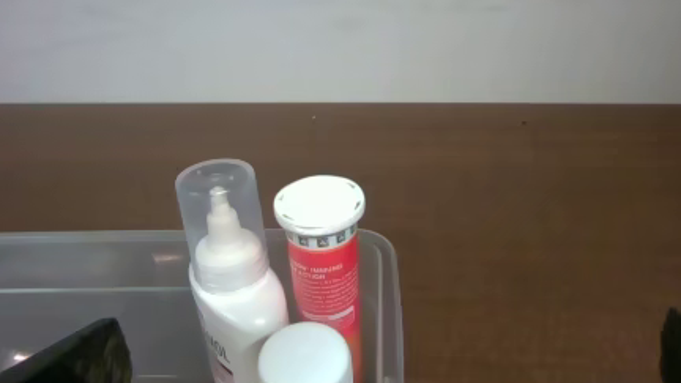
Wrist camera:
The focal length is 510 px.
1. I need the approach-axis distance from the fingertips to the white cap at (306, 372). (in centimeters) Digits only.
4.5
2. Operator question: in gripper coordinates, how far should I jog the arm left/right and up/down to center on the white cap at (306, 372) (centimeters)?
left 2.1 / down 5.5
